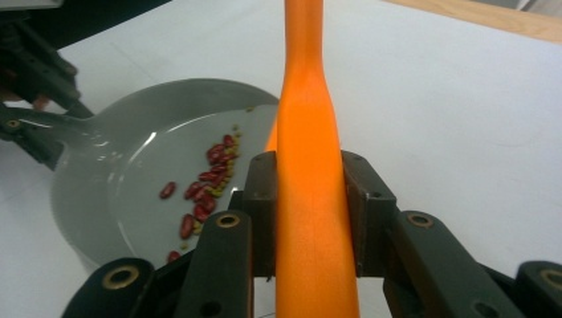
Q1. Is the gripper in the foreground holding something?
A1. Yes, it is

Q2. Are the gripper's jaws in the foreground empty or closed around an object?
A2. Closed around an object

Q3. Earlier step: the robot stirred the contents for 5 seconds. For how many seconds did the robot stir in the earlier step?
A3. 5 seconds

Q4. Range to pixel <521, 106>?
A4. about 23.9 centimeters

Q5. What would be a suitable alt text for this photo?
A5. A robot gripper holds an orange tool beside a grey pan containing red beans and smaller greenish pieces.

Q6. how far away is the point seen at <308, 199> from the point seen at <133, 179>
A6. about 20.6 centimeters

